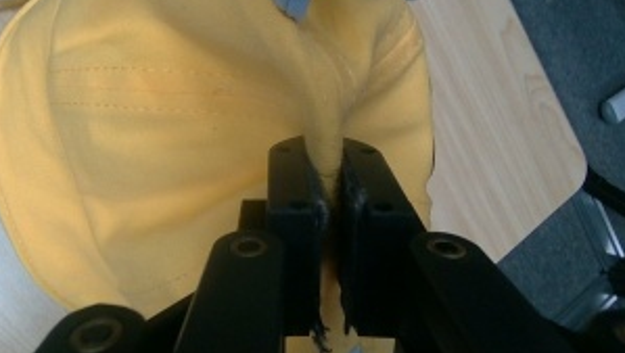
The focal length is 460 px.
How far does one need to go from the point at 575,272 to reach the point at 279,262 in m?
1.459

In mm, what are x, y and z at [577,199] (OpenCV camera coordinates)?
(724, 61, 1307)

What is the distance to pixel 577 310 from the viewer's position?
4.317 feet

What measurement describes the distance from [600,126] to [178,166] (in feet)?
4.904

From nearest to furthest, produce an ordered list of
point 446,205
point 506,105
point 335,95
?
point 335,95
point 446,205
point 506,105

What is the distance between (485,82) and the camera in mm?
403

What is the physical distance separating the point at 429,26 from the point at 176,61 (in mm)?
302

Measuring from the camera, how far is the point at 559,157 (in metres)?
0.437

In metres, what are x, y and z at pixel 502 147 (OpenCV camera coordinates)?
(0.165, -0.026, 0.411)

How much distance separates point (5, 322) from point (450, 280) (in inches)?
11.46

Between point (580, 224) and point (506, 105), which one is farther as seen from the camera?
point (580, 224)

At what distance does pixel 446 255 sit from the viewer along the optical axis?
0.072m

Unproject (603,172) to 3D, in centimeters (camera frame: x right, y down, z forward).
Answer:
(82.2, -1.4, 135.7)

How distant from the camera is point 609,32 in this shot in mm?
1359

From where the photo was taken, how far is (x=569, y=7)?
1298 millimetres

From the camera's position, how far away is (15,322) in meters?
0.263

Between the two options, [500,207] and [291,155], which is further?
[500,207]

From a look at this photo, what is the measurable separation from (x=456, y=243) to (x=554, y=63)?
140.0 centimetres

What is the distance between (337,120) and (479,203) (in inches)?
13.01

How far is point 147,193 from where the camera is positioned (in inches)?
5.55

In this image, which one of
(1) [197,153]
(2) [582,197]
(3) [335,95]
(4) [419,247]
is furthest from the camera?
(2) [582,197]

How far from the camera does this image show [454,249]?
7.4 centimetres

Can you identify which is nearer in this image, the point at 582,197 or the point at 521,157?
the point at 521,157
